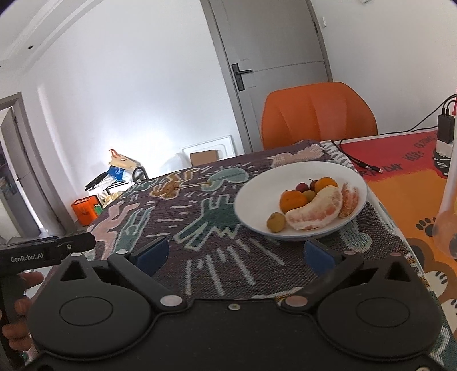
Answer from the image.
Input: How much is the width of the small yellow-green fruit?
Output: Maybe 2.7 cm.
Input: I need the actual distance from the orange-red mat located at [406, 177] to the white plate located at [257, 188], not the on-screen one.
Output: Looks like 30.1 cm.
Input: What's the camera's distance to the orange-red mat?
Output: It's about 31.7 cm away.
